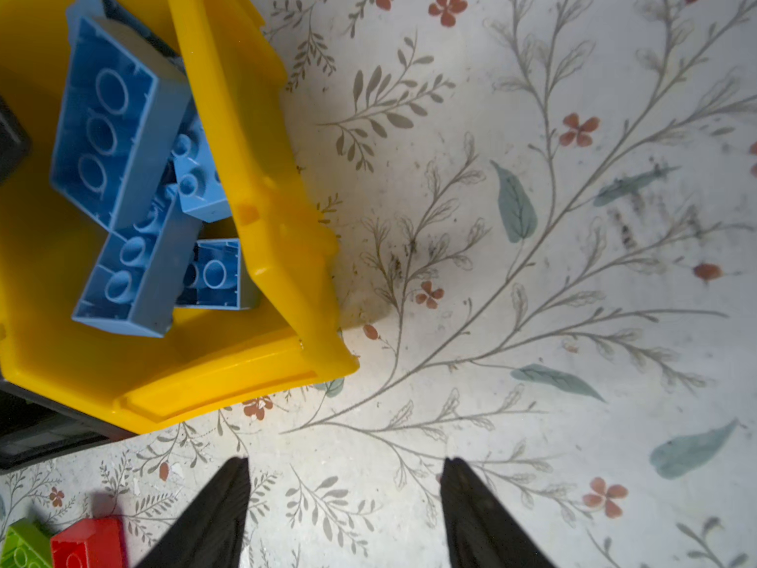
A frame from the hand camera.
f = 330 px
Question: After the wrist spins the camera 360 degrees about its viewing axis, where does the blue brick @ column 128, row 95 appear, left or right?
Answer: left

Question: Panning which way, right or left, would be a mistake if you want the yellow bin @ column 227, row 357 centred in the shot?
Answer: right

